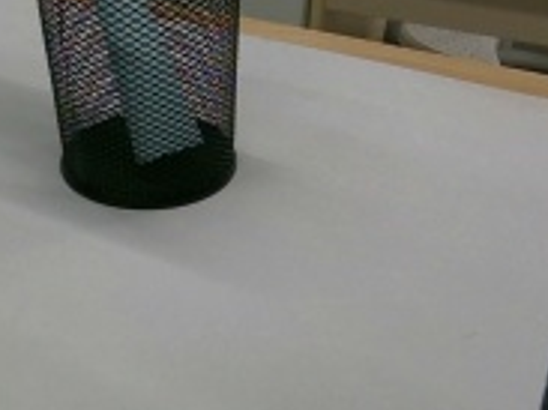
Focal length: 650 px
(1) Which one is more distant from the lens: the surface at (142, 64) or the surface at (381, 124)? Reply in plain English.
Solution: It would be the surface at (381, 124).
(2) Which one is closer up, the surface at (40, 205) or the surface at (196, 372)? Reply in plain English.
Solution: Going with the surface at (196, 372).
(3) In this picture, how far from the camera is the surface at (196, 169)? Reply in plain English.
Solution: Roughly 0.280m from the viewpoint.
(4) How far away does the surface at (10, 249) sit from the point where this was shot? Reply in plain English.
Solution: It's roughly 0.247m from the lens.
